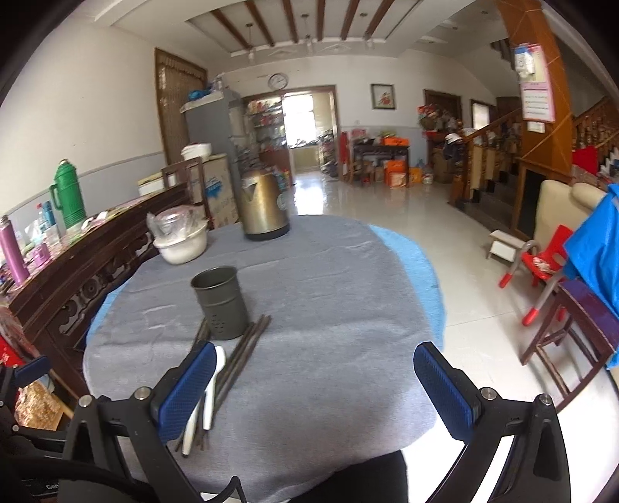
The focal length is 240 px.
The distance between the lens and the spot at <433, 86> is 328.1 centimeters.
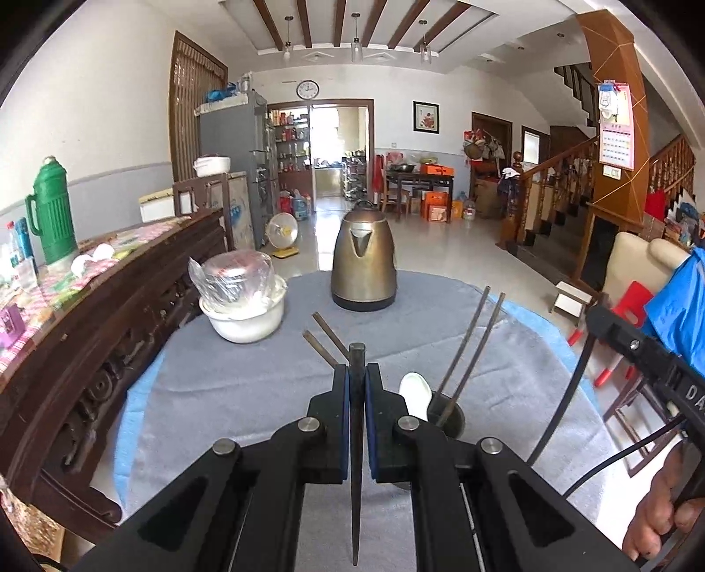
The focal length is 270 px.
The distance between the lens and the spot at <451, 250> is 274.9 centimeters.
